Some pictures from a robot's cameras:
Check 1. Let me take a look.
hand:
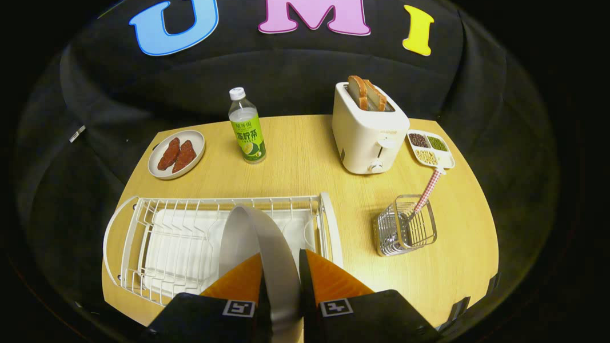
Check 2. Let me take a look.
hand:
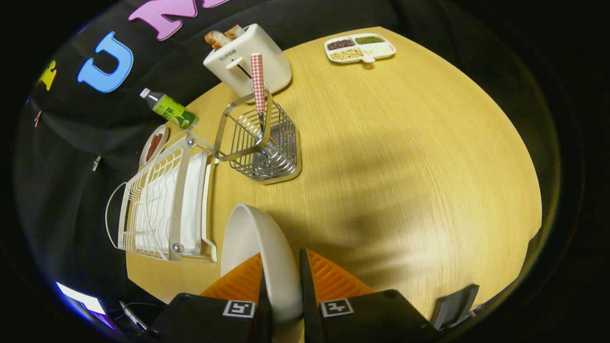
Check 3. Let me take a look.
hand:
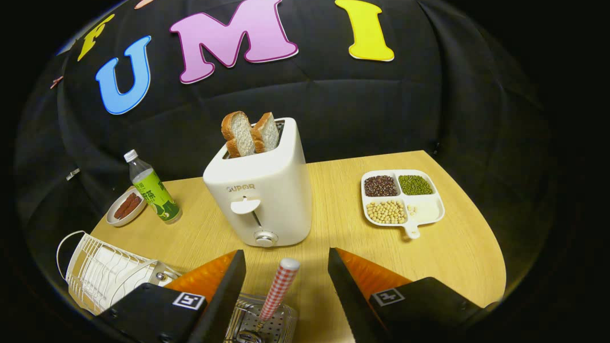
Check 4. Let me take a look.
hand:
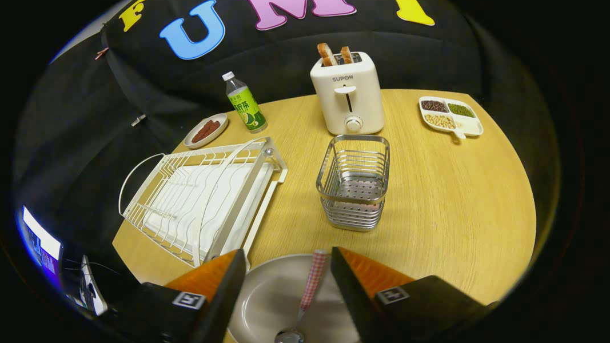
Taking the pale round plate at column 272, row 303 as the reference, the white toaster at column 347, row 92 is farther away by 0.104 m.
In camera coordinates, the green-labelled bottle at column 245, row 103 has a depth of 0.434 m.
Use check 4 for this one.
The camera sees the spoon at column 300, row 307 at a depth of 0.168 m.
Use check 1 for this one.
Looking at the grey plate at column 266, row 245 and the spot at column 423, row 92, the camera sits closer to the grey plate at column 266, row 245.
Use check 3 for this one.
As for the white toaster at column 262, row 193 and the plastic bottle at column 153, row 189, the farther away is the plastic bottle.
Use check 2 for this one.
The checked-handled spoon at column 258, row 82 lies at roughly 0.195 m from the camera.
